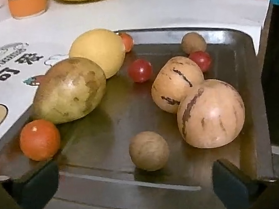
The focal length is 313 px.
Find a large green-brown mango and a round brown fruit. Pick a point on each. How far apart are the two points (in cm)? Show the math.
Large green-brown mango: at (70, 95), depth ≈ 24.9 cm
Round brown fruit: at (148, 150), depth ≈ 20.2 cm
Difference in the image plane ≈ 7.1 cm
Depth difference = 24.9 - 20.2 = 4.7 cm
Distance = √(difference in the image plane² + depth difference²) = √(7.1² + 4.7²) = 8.5 cm
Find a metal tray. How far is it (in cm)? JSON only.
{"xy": [252, 69], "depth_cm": 29.4}
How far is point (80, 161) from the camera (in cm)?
22.8
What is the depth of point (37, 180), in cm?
10.4
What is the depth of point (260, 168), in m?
0.178
